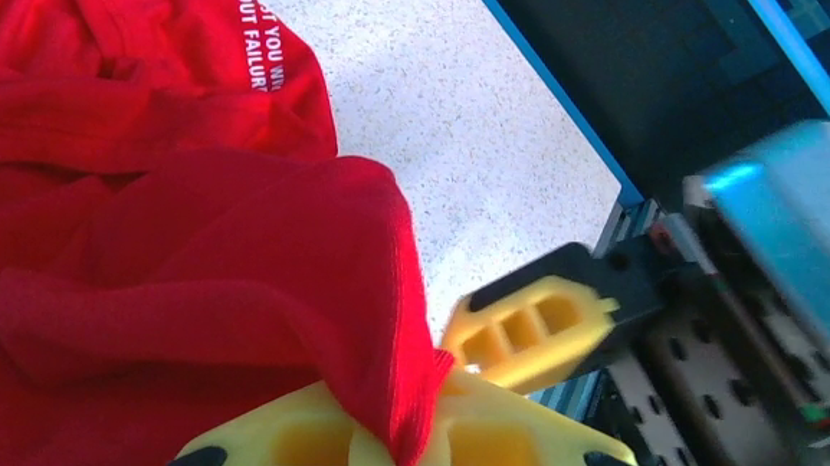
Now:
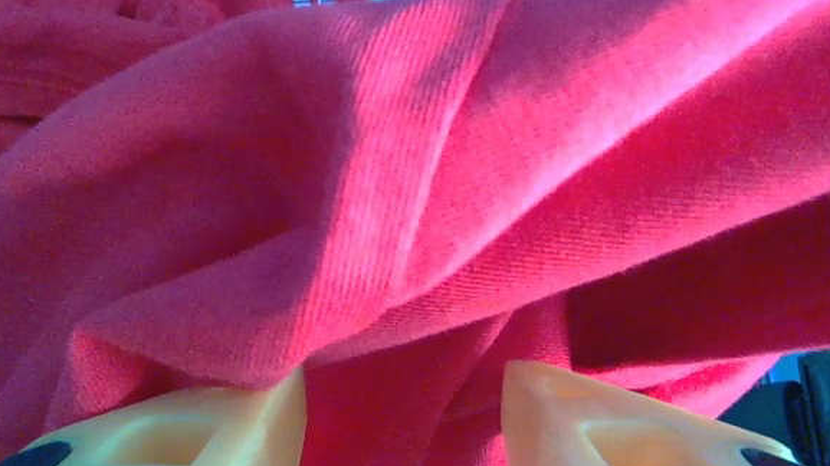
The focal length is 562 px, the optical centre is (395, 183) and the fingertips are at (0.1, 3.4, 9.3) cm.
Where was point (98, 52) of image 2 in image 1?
[85, 108]
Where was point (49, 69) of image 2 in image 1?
[45, 124]
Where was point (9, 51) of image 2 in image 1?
[11, 112]
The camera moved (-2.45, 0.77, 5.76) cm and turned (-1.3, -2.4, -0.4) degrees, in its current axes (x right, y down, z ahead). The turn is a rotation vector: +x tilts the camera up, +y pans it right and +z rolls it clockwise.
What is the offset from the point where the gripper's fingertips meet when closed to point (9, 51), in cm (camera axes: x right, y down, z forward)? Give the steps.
Same point in image 1: (11, 112)
Lens distortion: small
With the camera's turn undone = (11, 112) rotated by (1.3, 2.4, 0.4) degrees = (44, 99)
Parallax in y = 99 - 51 = 48 px
Pixels from centre = 99 - 183 = -84 px
Depth = (focal length * move down - pixels from centre * move ahead) / parallax = (562 * 0.77 - (-84) * 5.76) / 48 = (432.74 - (-483.84)) / 48 = 916.58 / 48 = 19.1 cm
Right of the camera ≈ -13.3 cm
Down from the camera ≈ -4.6 cm
From the fingertips = (right, down, depth) - fingertips = (-13.3, -4.6, 19.1) - (0.1, 3.4, 9.3) = (-13.4, -8.0, 9.8) cm
Between the fingers? no
